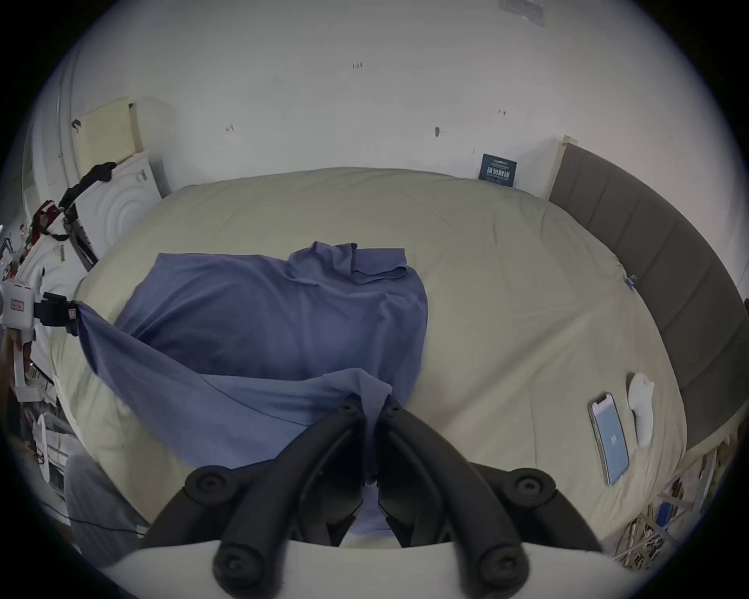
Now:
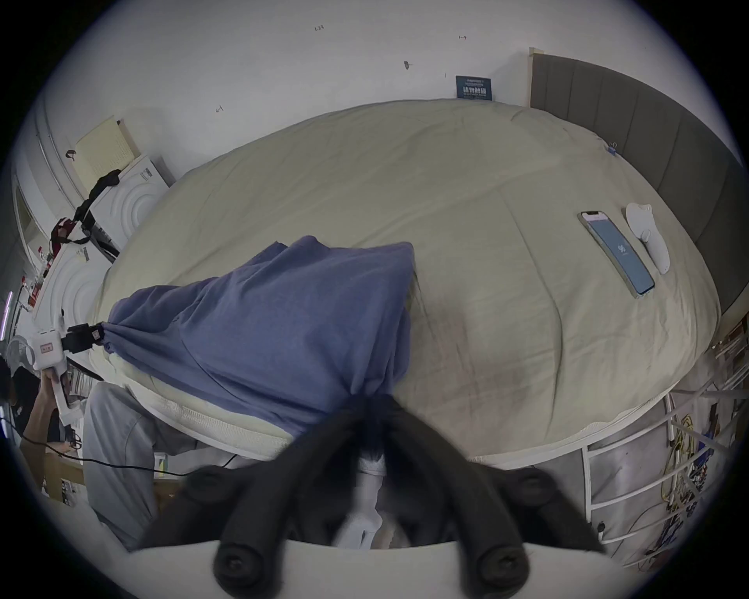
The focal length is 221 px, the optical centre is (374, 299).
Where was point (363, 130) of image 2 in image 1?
[383, 224]
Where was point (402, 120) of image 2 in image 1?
[429, 217]
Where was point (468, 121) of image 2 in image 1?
[501, 237]
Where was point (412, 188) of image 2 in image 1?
[444, 383]
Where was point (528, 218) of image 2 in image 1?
[546, 429]
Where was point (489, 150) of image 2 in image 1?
[525, 306]
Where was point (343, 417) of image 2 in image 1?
on the gripper
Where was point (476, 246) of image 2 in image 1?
hidden
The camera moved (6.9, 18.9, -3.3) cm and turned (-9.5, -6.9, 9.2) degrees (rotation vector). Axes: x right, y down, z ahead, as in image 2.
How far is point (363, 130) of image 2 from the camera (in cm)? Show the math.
Match in image 1: (383, 224)
Lens distortion: too large to triangulate
Estimated depth ≈ 45.6 cm
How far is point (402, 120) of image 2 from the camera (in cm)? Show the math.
Match in image 1: (429, 217)
Lens distortion: too large to triangulate
Estimated depth ≈ 46.4 cm
